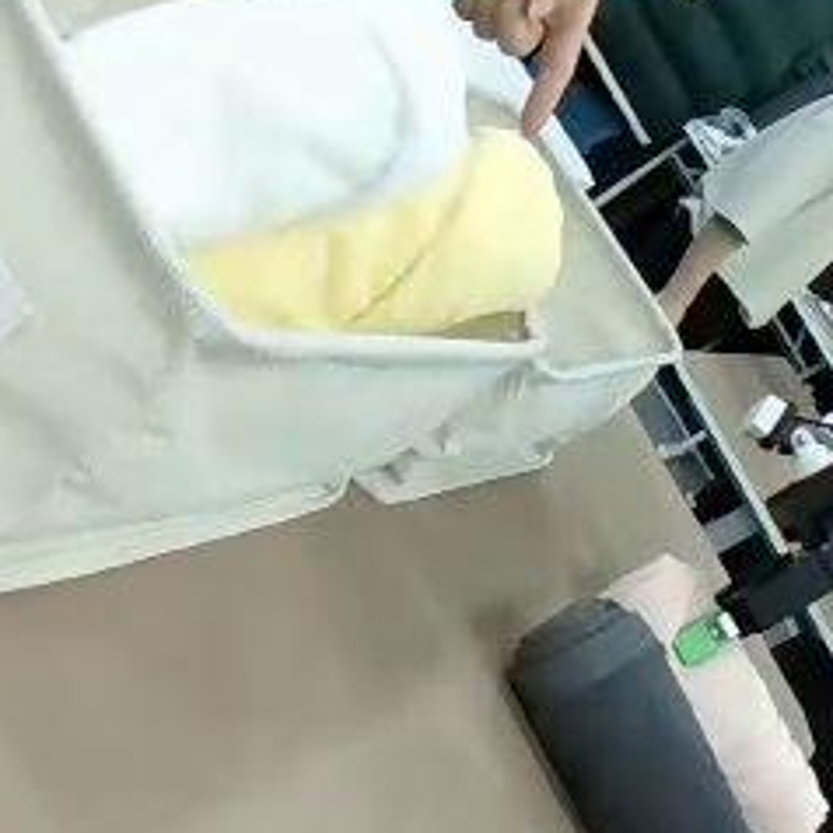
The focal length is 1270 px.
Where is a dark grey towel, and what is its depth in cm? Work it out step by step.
Position in the image: (614, 722)
Edges: (582, 820), (713, 752)
Size in the image = sqrt((713 - 582)^2 + (820 - 752)^2) = 148 px
Physical size ≈ 7.7 cm
Depth = focal length * physical size / size in the image = 1270 * 7.7 / 148 = 66.1 cm
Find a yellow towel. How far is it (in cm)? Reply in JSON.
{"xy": [463, 250], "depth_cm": 50.6}
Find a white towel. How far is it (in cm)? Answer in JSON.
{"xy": [264, 110], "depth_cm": 39.4}
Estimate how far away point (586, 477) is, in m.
0.958
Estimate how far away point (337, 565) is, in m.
0.588
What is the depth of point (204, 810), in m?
0.434
